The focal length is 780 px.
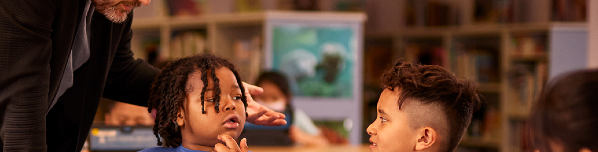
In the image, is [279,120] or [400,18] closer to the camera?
[279,120]

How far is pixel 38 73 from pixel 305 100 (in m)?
3.96

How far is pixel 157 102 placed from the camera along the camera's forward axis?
1.80 metres

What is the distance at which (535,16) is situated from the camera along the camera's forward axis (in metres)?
6.52

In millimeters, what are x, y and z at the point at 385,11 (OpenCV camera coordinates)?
(851, -638, 7806)

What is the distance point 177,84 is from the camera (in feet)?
5.69

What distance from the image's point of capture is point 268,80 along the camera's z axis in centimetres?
438

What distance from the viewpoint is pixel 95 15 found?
5.48 feet

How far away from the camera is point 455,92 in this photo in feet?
5.18

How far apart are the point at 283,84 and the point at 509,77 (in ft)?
8.29

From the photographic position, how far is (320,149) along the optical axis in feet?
12.3

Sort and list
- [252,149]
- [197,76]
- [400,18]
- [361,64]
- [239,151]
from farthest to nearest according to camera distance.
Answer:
[400,18] → [361,64] → [252,149] → [197,76] → [239,151]

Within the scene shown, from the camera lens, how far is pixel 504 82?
6214mm

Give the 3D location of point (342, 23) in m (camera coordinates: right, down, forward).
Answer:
(0.29, -0.36, 5.36)

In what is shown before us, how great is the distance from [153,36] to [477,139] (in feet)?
9.33

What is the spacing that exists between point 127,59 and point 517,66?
15.5ft

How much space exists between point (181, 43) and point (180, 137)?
13.2 ft

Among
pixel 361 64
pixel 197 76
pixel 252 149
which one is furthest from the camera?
pixel 361 64

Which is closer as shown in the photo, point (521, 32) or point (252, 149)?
point (252, 149)

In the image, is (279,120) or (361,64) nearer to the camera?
(279,120)

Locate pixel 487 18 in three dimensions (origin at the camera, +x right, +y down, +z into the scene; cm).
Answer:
(161, -49, 679)

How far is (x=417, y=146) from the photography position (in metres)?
1.52

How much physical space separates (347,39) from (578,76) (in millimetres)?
4332
